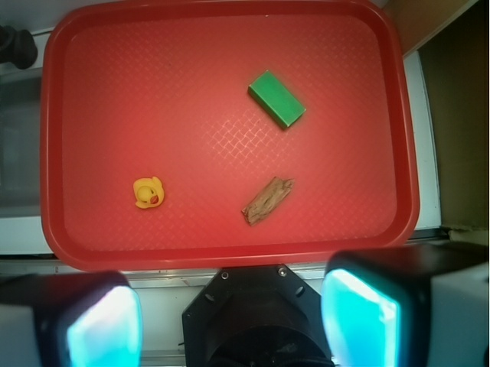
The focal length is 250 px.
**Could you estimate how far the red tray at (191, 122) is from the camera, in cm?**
27.4 cm

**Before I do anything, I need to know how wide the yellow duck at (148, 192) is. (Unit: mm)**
31 mm

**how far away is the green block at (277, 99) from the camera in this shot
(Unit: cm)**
26.8 cm

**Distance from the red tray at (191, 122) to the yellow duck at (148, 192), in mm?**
88 mm

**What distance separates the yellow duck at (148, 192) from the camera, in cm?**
26.3 cm

